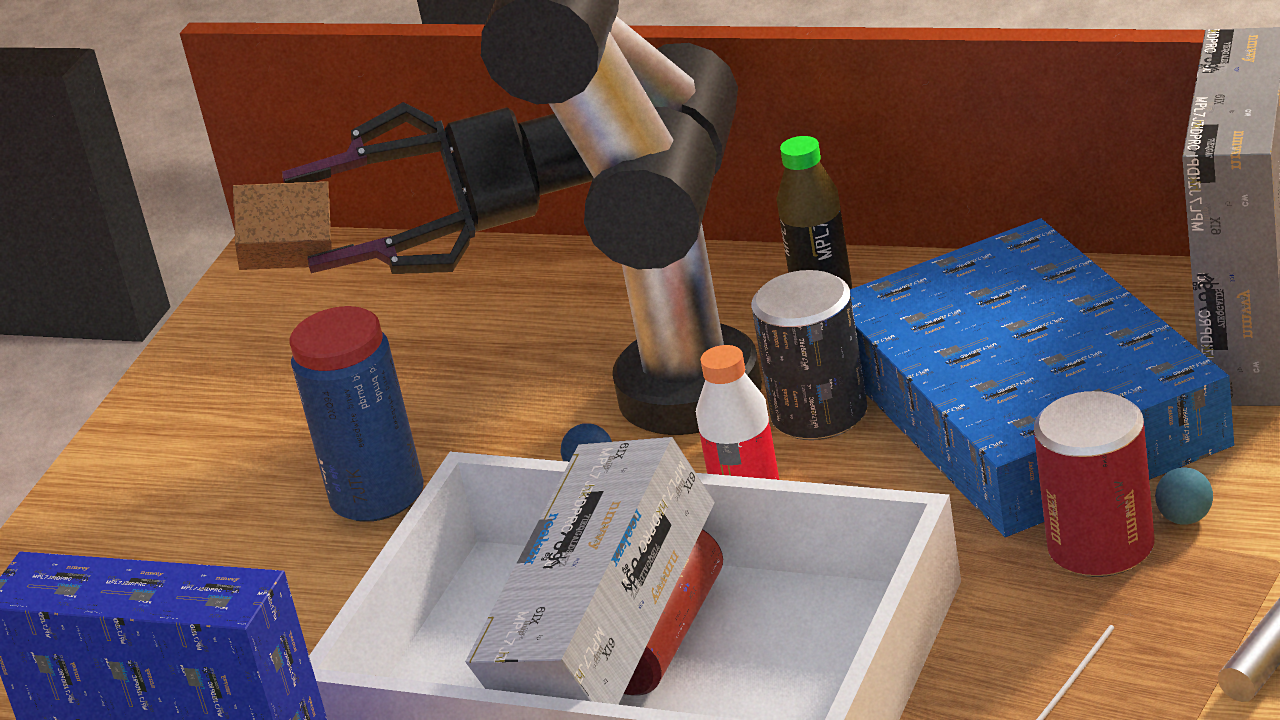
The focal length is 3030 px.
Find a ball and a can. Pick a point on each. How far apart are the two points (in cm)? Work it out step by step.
Ball: pixel (1184, 496), depth ~ 209.3 cm
Can: pixel (1094, 483), depth ~ 203.6 cm
Gap across the image ~ 7.2 cm
Depth gap = 209.3 - 203.6 = 5.7 cm
Total distance = sqrt(gap across the image**2 + depth gap**2) = sqrt(7.2**2 + 5.7**2) = 9.2 cm
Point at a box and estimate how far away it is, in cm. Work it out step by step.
Location: (594, 573)
Opposite edges: (529, 538), (664, 605)
Size in the image = sqrt((664 - 529)**2 + (605 - 538)**2) = 151 px
Actual size ~ 10.2 cm
Distance from the camera = focal length * actual size / size in the image = 3030 * 10.2 / 151 = 204.7 cm
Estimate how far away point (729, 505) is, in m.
2.127
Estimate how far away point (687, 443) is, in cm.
230.4
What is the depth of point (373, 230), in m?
2.660
